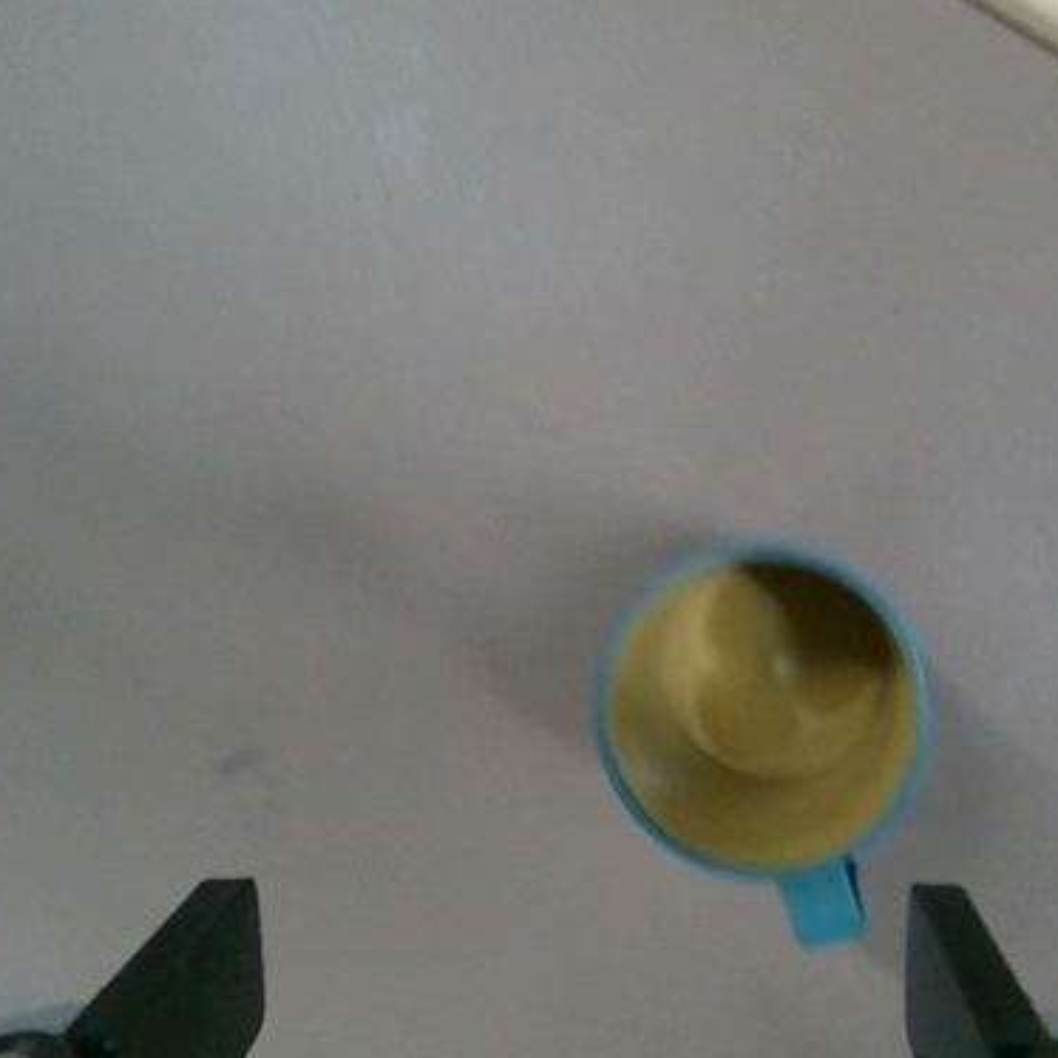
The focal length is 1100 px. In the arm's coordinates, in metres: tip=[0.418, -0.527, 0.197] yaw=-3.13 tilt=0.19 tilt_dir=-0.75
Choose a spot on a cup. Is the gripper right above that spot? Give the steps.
Cup: at (761, 696)
Spot straight below the gripper: (707, 751)
Offset right in the picture ≈ 0.017 m
Offset up in the picture ≈ 0.017 m
Picture right, in the arm's axes = (cos(yaw), sin(yaw)) = (cos(-3.13), sin(-3.13)) = (-1.000, -0.012)
Picture up, in the arm's axes = (-sin(yaw), cos(yaw)) = (0.012, -1.000)
Move = offset right × picture right + offset up × picture up = 0.017 × (-1.000, -0.012) + 0.017 × (0.012, -1.000) = (-0.017, -0.017) m
New position = tip + move = (0.418, -0.527) + (-0.017, -0.017) = (0.401, -0.544) m
Distance to move = √((-0.017)² + (-0.017)²) = 0.024 m
Lined up (within 0.02 m)? 0.024 ≥ 0.02, so no
